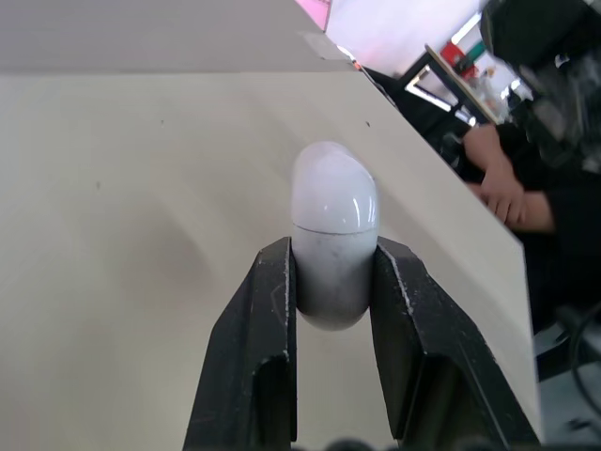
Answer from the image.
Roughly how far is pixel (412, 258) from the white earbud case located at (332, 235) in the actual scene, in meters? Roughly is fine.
About 0.02 m.
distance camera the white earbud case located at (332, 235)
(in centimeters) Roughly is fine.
Maybe 8 cm.
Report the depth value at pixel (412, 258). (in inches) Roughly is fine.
3 in.
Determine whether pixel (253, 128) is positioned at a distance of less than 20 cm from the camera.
No.
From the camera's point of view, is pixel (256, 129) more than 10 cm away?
Yes.
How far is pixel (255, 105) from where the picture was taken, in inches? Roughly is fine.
12 in, roughly.
